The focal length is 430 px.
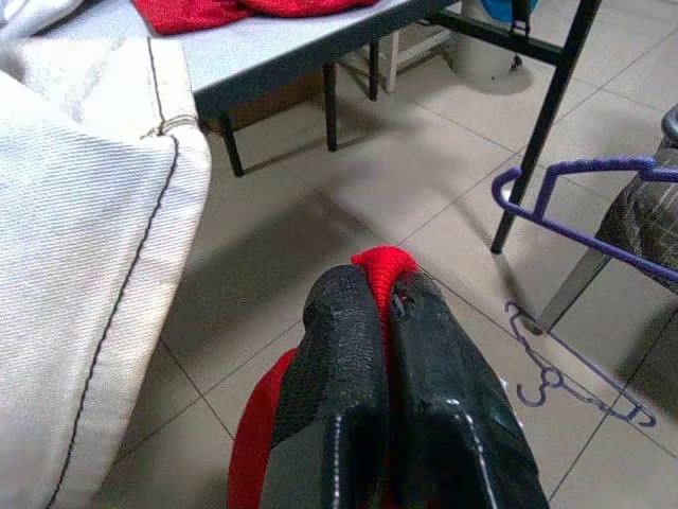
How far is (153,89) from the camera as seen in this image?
0.115m

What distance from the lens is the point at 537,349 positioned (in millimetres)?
845

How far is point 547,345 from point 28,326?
35.97 inches

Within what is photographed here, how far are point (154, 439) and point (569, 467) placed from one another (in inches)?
28.52

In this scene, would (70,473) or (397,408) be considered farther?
(70,473)

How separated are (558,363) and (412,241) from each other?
1.297ft

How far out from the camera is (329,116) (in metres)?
1.148

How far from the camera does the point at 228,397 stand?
0.795 m

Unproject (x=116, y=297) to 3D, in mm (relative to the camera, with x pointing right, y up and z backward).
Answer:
(-49, -8, -93)

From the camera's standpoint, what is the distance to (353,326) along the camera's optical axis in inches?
2.68

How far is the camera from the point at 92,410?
0.093m

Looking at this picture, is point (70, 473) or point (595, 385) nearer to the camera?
point (70, 473)

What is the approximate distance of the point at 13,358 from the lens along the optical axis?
8.6 centimetres

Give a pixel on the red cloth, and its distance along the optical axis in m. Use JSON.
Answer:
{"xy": [382, 263], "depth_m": 0.089}

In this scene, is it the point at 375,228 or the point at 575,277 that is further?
the point at 375,228

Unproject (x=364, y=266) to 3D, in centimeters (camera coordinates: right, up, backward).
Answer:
(0.5, -0.2, -9.0)

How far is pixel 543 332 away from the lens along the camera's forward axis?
85.7 centimetres

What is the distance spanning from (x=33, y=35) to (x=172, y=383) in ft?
2.337
